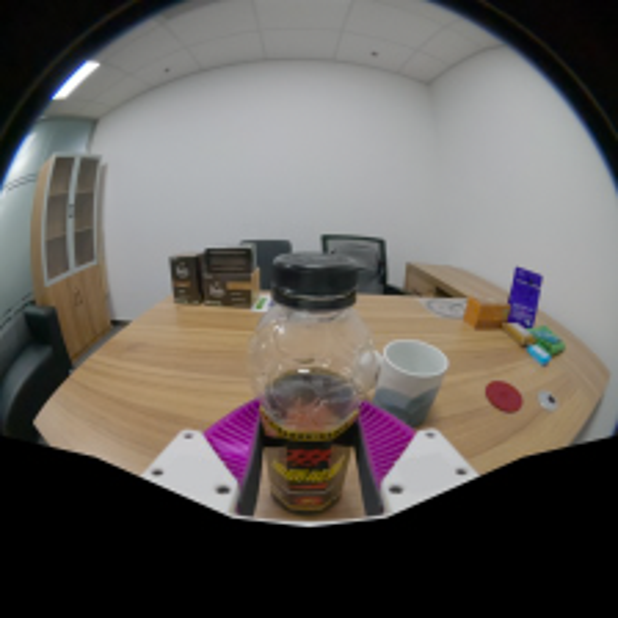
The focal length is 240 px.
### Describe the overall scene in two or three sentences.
A gripper with purple ridged fingers is at a light wooden table in a white-walled office, with a clear, black-capped bottle of dark liquid in front of it. A mug, a red disc and several boxes and small packages are spread over the table. Office chairs and a wooden cabinet with glass doors stand in the background.

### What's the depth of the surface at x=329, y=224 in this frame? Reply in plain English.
From where the picture was taken, the surface at x=329, y=224 is about 5.7 ft away.

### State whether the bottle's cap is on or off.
On

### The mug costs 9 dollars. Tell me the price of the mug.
The mug costs 9 dollars.

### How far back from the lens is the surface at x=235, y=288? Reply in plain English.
The range from the camera to the surface at x=235, y=288 is 2.1 ft.

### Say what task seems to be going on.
Gripping a bottle

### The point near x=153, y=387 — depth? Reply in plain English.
Looking through the camera, the point near x=153, y=387 is about 1.0 ft away.

